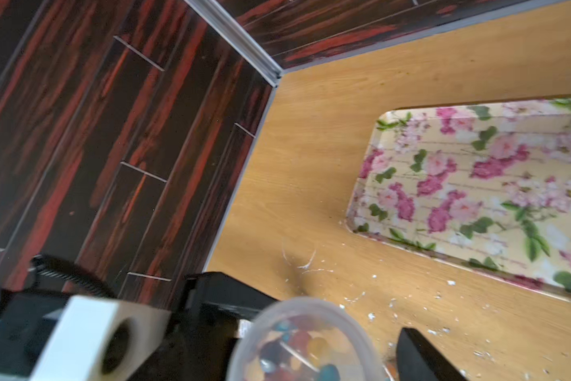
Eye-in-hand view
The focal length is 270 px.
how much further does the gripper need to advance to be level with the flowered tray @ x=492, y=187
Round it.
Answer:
10 in.
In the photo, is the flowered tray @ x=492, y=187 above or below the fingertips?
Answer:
Above.
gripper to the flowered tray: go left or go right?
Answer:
Right.
